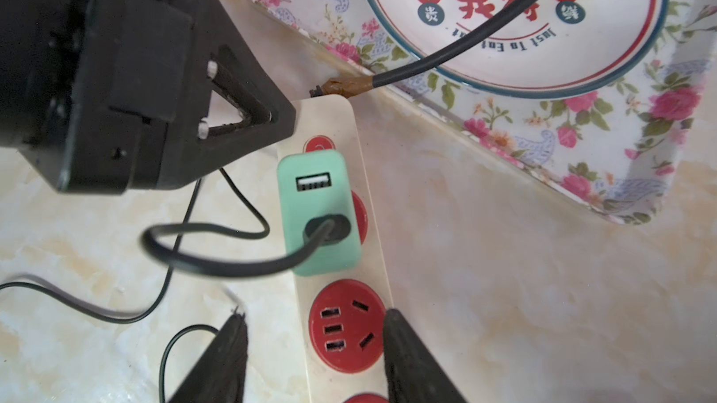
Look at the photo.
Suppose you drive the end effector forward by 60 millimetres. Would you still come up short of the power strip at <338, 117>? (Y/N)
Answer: Y.
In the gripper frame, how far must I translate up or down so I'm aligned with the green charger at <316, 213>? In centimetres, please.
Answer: 2.4 centimetres up.
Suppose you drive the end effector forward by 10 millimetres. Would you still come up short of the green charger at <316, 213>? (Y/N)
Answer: Y.
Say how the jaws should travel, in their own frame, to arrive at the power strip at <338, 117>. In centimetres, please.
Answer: 1.2 centimetres right, 3.3 centimetres up and 10.1 centimetres forward.
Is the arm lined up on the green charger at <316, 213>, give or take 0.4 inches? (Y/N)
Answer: N.
